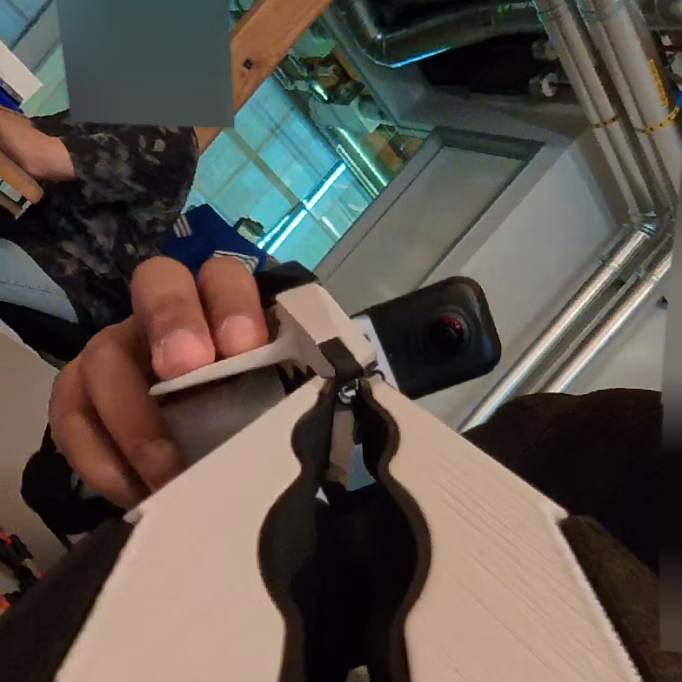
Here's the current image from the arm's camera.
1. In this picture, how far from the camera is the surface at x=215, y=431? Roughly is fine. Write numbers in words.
Nine inches
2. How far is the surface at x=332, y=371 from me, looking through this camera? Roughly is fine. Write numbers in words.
Six inches
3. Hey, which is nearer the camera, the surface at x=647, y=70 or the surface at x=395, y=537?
The surface at x=395, y=537
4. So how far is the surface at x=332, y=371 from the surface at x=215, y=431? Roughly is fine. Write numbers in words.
Four inches
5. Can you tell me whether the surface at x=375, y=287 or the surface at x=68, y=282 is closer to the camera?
The surface at x=68, y=282
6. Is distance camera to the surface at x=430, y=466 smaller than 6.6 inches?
Yes
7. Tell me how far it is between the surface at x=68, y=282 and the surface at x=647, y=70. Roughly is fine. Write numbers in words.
Eighty-eight inches
